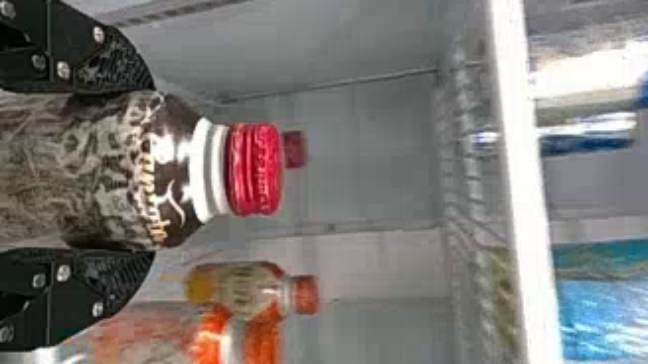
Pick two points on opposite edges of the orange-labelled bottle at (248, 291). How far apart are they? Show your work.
Physical size ≈ 13.0 cm
Endpoints: (186, 291), (317, 291)
Size in pixels = 317 - 186 = 131 px
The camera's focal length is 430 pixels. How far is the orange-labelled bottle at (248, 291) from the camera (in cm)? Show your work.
Depth = focal length × physical size / size in pixels = 430 × 13.0 / 131 = 42.7 cm
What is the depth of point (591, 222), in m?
0.477
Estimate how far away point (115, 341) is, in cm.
29.8
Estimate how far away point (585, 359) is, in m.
0.225
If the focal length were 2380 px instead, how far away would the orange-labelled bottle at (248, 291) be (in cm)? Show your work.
Depth = focal length × physical size / size in pixels = 2380 × 13.0 / 131 = 236.2 cm
